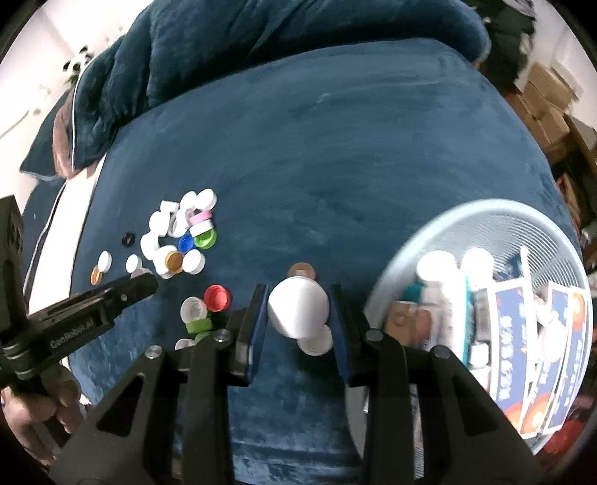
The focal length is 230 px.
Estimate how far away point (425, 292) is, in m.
0.127
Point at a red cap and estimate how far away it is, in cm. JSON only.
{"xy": [217, 297], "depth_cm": 22.3}
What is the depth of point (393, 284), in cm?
13.4
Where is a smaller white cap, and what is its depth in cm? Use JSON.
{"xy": [317, 341], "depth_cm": 18.0}
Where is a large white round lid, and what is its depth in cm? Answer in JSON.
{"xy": [299, 310], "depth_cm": 10.7}
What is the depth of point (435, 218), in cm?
20.1
